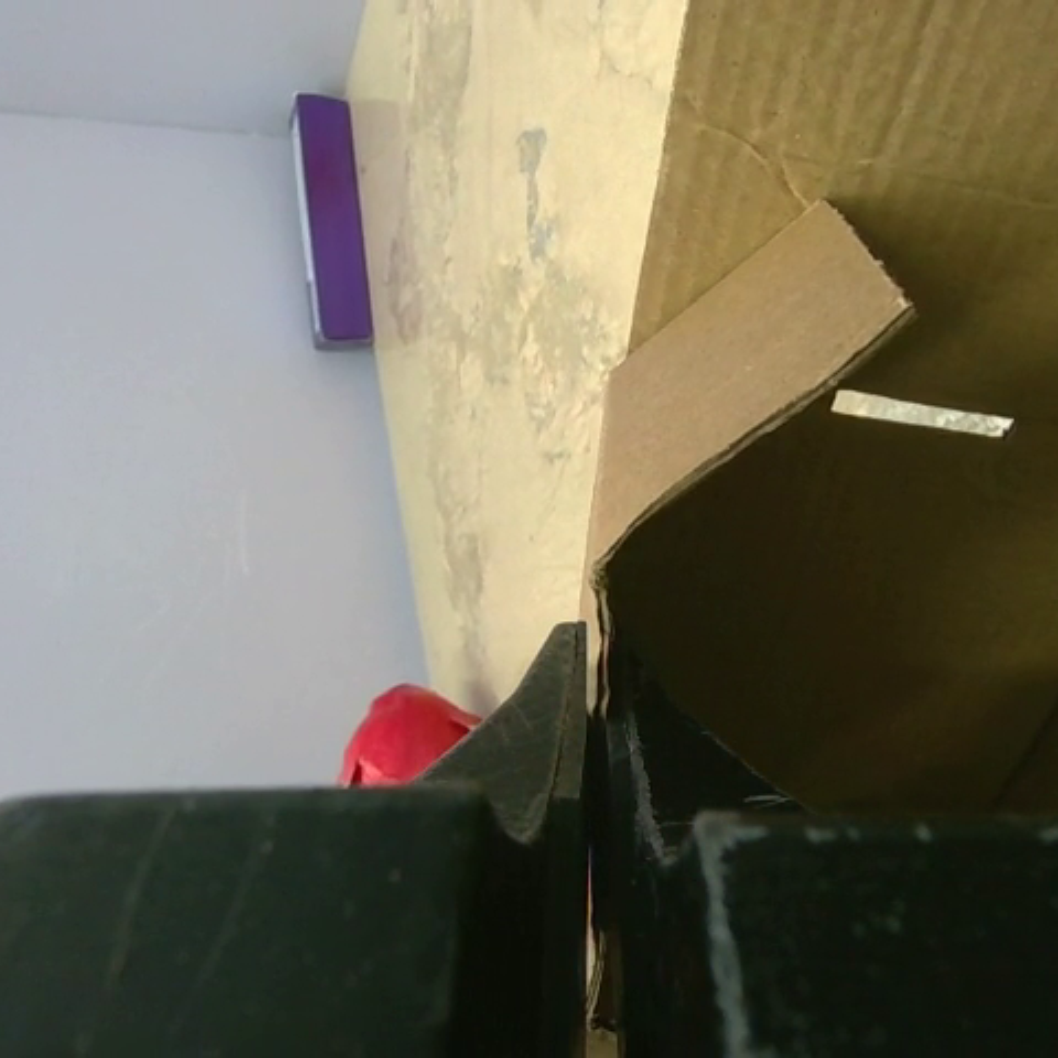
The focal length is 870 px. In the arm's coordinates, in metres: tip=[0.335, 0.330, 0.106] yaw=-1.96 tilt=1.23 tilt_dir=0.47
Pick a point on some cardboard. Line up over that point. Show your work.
Cardboard: at (1039, 618)
Going straight down, the gripper lands at: (711, 630)
Offset right in the picture ≈ 0.020 m
Offset up in the picture ≈ -0.001 m
Picture right, in the arm's axes = (cos(yaw), sin(yaw)) = (cos(-1.96), sin(-1.96)) = (-0.379, -0.925)
Picture up, in the arm's axes = (-sin(yaw), cos(yaw)) = (0.925, -0.379)
Move = offset right × picture right + offset up × picture up = 0.020 × (-0.379, -0.925) + (-0.001) × (0.925, -0.379) = (-0.009, -0.018) m
Target = tip + move = (0.335, 0.330) + (-0.009, -0.018) = (0.326, 0.312) m
Distance to move = √((-0.009)² + (-0.018)²) = 0.02012 m
Lined up before the move (within 0.02 m)? 0.02012 ≥ 0.02, so no
